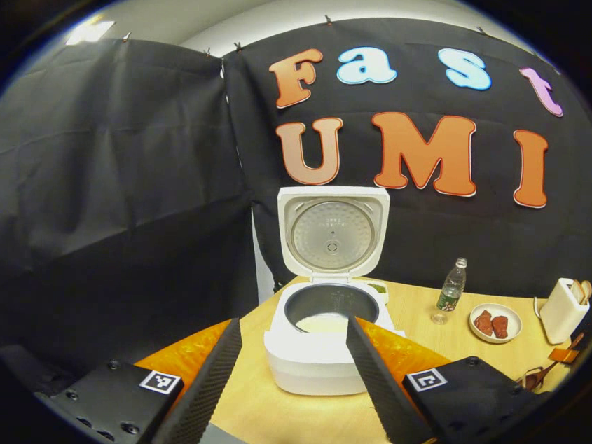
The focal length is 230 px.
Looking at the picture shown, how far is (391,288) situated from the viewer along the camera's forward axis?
0.726m

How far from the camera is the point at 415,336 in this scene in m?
0.464

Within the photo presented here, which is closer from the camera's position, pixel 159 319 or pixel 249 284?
pixel 159 319

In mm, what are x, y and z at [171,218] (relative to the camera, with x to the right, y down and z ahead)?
(-455, -20, 731)

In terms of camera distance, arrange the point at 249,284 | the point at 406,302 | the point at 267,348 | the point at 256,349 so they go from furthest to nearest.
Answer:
1. the point at 249,284
2. the point at 406,302
3. the point at 256,349
4. the point at 267,348

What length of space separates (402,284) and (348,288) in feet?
1.188

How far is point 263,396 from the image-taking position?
330 millimetres

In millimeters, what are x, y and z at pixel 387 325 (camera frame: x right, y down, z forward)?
(175, 218, 357)

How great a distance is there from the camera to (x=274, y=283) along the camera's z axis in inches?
53.40

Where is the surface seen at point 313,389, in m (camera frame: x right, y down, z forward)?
(0.037, 0.357, 0.310)

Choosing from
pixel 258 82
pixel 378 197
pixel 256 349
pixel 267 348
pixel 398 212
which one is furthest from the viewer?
pixel 258 82

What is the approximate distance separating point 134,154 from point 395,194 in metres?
0.917

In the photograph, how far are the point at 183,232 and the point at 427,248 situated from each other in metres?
0.915

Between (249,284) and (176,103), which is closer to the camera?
(176,103)

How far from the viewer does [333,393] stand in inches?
12.27

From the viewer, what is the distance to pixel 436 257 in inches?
27.12

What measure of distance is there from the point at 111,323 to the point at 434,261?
118.2 centimetres

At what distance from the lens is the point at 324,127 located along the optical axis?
0.811m

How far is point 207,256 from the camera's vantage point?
3.064 feet

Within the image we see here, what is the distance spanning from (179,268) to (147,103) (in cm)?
76.6

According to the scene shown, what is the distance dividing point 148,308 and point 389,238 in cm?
95.9

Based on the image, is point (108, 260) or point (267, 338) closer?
point (267, 338)

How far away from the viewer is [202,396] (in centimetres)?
5.9
